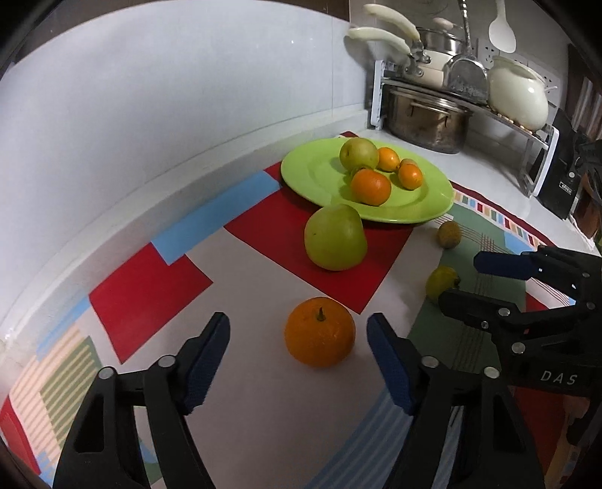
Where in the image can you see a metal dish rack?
(527, 132)

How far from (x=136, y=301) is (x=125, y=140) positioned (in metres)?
0.142

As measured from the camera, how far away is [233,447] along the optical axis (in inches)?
3.69

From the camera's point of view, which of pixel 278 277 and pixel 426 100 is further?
pixel 426 100

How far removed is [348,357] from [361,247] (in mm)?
76

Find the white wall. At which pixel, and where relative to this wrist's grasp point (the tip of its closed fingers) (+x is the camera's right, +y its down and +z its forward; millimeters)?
(188, 94), offset (-107, -192, 36)

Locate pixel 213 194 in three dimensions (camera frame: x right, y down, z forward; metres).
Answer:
(-0.094, -0.067, 0.237)

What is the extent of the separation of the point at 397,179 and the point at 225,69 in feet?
0.814

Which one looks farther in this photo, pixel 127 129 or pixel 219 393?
pixel 127 129

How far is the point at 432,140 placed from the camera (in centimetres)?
36.2

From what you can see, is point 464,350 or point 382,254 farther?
point 382,254

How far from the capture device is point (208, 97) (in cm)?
18.5

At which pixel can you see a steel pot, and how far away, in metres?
[429, 120], 0.336 metres

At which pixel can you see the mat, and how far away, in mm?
(263, 395), 118 mm

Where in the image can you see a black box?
(561, 188)

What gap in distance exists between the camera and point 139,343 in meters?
0.135

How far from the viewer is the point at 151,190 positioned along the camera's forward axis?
7.40 inches

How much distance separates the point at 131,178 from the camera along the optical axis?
16.7 centimetres

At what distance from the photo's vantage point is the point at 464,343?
0.419ft

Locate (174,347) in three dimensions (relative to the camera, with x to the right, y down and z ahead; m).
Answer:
(-0.088, 0.065, 0.137)

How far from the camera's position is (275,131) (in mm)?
280

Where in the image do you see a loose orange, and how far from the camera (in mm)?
(320, 333), 112 mm

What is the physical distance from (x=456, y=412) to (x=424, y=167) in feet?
0.989
